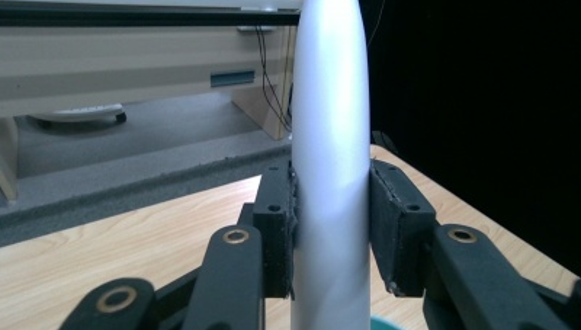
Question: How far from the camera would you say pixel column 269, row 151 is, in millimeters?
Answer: 1682 mm

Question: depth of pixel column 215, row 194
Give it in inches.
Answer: 17.1 in

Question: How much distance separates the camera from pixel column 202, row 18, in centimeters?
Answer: 108.4 cm

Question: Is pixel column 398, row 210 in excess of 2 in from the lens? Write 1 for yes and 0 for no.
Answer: 1

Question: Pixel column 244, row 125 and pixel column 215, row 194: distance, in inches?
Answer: 58.9 in

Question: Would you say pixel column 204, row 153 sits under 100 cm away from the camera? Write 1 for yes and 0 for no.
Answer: 0

